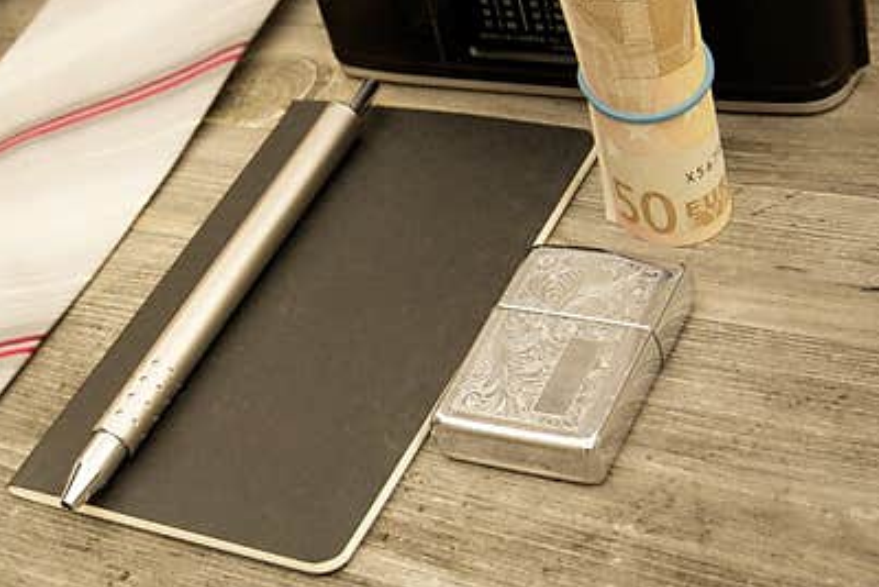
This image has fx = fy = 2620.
Would you mind estimating how wide the silver ballpoint pen at x=214, y=297 is (inches)? Answer: The width across the silver ballpoint pen at x=214, y=297 works out to 0.4 in.
What is the distance between the camera and the silver lighter at x=563, y=363 (inches)? Answer: Measured from the camera, the silver lighter at x=563, y=363 is 19.2 in away.
Any idea how wide the silver lighter at x=563, y=363 is (inches)? Answer: The silver lighter at x=563, y=363 is roughly 1.3 in across.
How far off is the rolled banknote at x=642, y=62 from whoever took this picture (inches)? Answer: Seen from the camera, the rolled banknote at x=642, y=62 lies at a depth of 18.8 in.
What's the camera's distance to the black notebook at x=328, y=339 (inches)? Answer: The camera is separated from the black notebook at x=328, y=339 by 20.6 in.
